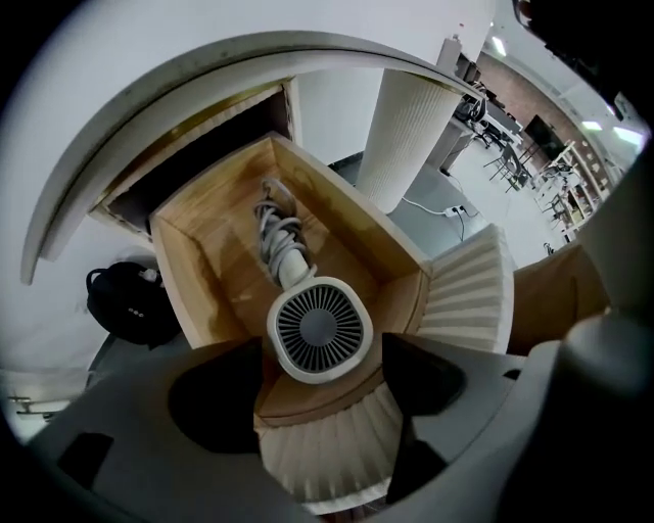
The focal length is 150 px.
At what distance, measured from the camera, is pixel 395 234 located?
14.1 cm

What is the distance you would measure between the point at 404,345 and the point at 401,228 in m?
0.897

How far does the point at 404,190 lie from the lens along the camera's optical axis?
2.240 ft

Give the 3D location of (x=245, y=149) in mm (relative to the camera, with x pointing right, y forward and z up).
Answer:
(-114, 179, 161)

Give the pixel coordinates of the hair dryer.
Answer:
(316, 328)

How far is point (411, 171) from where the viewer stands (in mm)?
553

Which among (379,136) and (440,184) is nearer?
(379,136)

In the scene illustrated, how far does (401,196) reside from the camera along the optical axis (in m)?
0.733

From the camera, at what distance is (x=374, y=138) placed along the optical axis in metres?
0.497

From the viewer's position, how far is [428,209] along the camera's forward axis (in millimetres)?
891

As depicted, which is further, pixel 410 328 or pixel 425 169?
pixel 425 169

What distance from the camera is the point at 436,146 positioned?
95.9cm

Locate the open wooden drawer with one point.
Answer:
(204, 255)

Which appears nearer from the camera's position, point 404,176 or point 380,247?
point 380,247

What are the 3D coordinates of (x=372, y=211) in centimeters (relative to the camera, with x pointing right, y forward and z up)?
(4.7, 14.6, 5.0)

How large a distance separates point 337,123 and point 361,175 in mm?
349

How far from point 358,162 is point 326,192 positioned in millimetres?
1041

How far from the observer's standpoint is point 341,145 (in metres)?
0.839

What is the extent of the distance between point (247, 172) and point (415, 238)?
88.8 cm
